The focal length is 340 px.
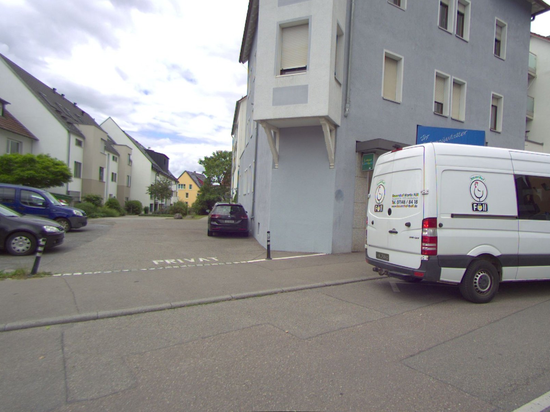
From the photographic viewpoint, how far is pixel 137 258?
8866 millimetres

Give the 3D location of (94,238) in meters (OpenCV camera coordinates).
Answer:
(-6.36, 1.10, 12.15)

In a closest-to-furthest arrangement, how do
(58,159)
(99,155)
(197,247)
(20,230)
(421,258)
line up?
(421,258), (20,230), (197,247), (58,159), (99,155)

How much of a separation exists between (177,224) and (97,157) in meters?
22.1

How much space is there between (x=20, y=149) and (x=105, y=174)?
515 inches

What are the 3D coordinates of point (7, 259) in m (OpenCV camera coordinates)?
(-6.30, 1.21, 8.22)

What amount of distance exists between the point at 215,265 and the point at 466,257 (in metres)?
5.23

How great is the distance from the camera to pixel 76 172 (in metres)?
33.6

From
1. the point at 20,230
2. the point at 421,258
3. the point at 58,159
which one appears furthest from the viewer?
the point at 58,159

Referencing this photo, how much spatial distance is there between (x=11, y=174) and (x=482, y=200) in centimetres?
2822

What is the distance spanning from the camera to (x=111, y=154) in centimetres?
4295

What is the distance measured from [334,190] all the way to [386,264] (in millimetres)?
4491

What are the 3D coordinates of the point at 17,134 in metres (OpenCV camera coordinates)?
(-20.58, -5.53, 27.93)

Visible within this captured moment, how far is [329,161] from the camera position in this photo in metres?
10.4

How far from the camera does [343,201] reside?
34.6 feet

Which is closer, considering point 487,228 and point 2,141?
point 487,228

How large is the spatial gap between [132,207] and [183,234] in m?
33.9

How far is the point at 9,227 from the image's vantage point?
906cm

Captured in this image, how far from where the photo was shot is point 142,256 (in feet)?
29.7

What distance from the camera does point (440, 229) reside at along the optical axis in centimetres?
530

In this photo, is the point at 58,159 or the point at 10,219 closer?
the point at 10,219

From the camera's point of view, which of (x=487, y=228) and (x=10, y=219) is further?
(x=10, y=219)

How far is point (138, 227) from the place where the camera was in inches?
643
